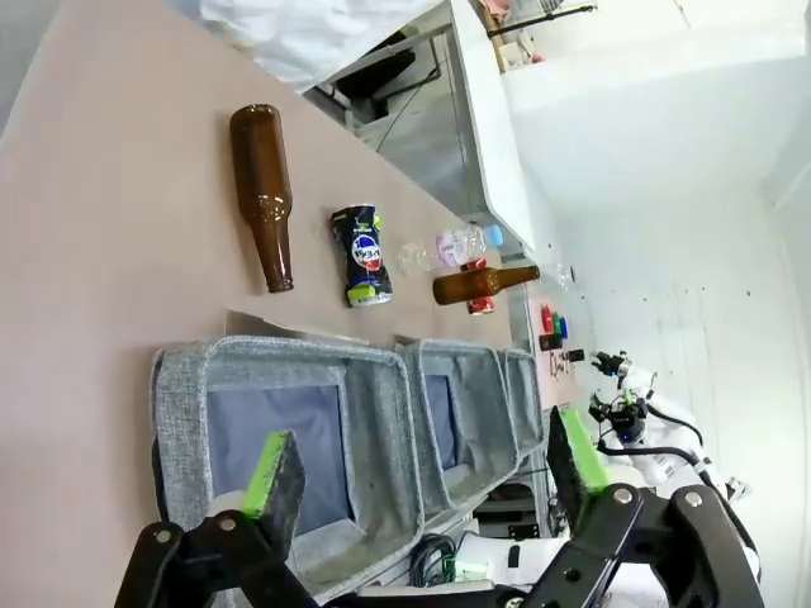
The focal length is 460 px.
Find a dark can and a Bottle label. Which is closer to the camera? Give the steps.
Dark can: at (356, 224), depth ≈ 56.1 cm
Bottle label: at (451, 246), depth ≈ 68.5 cm
Depths: 56.1 < 68.5
Closer: dark can
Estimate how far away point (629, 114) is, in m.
2.19
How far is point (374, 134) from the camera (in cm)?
229.9
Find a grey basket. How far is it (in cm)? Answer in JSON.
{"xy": [336, 556], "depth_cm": 45.0}
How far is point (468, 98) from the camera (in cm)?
143.9
